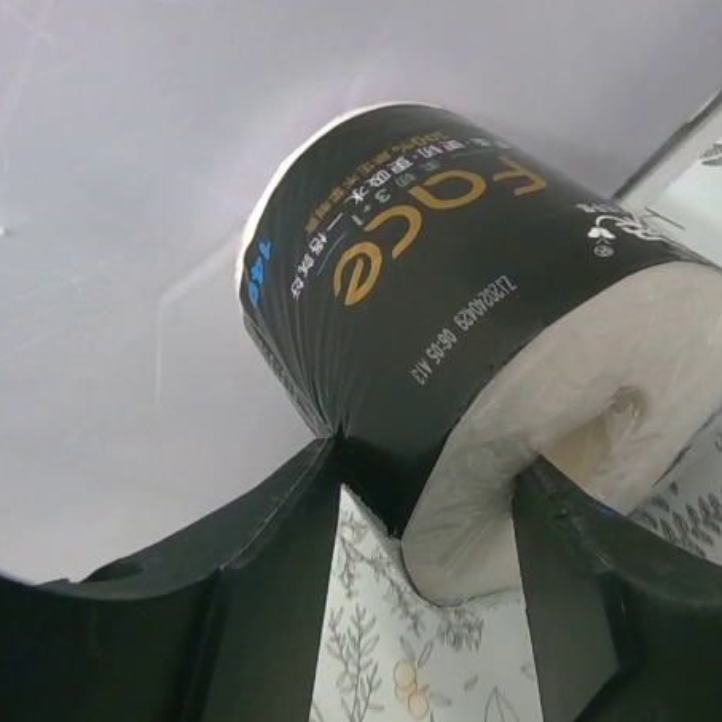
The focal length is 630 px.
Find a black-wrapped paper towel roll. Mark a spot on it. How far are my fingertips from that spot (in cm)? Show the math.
Where the fingertips would meet: pixel (424, 459), depth: about 14.9 cm
Black-wrapped paper towel roll: pixel (459, 313), depth: about 12.2 cm
Ahead = object depth - fingertip depth = 12.2 - 14.9 = -2.7 cm
Right of the fingertips: about 0.7 cm
Down from the fingertips: about -3.2 cm
Total distance = sqrt(ahead^2 + right^2 + down^2) = sqrt((-2.7)^2 + 0.7^2 + (-3.2)^2) = 4.2 cm
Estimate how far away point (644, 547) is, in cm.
8.4
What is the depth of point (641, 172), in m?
0.23
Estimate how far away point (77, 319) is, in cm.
17.6
